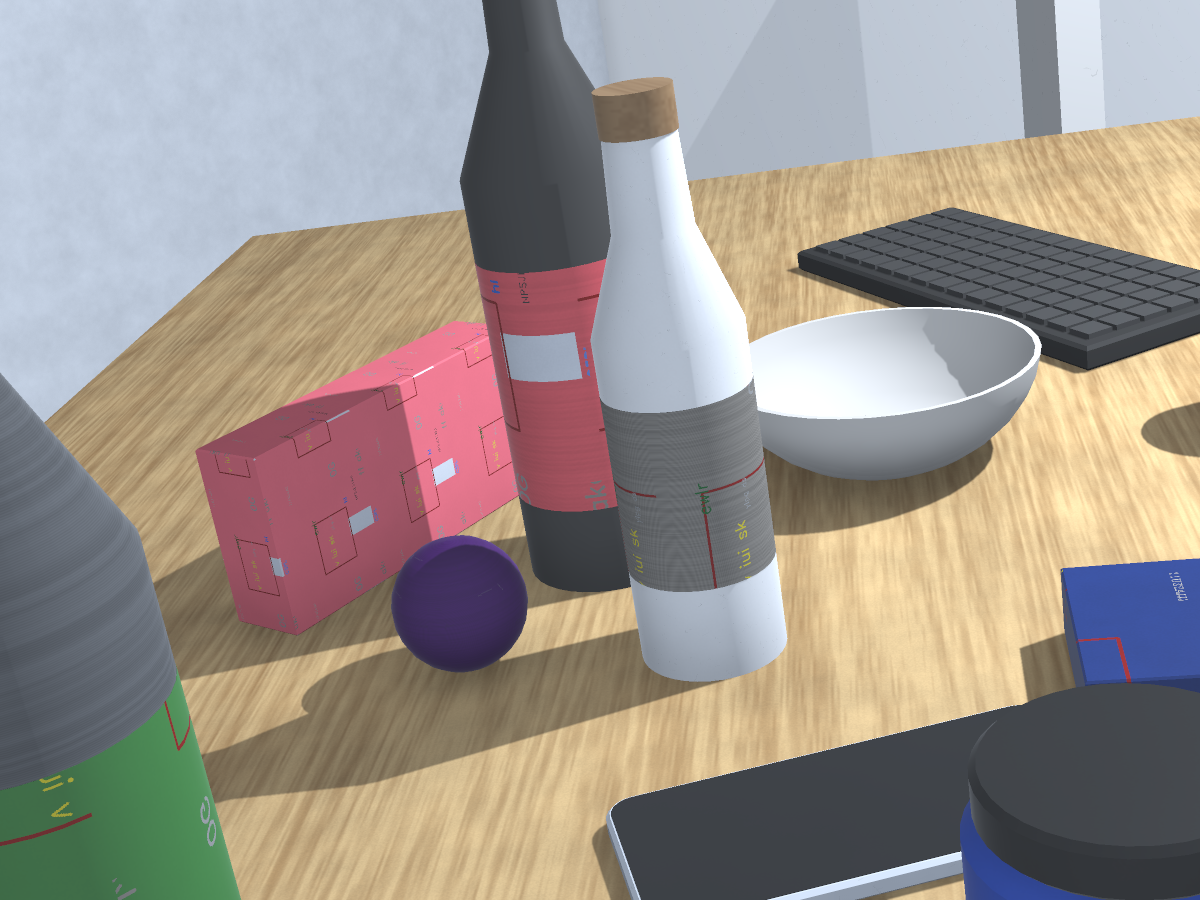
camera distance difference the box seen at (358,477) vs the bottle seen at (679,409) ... 0.16 m.
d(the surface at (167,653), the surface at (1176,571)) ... 0.40 m.
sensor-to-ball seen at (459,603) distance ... 0.69 m.
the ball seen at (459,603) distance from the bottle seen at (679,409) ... 0.12 m.
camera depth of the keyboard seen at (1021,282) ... 1.04 m.
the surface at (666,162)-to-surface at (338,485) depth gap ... 0.16 m.
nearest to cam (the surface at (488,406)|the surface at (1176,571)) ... The surface at (1176,571).
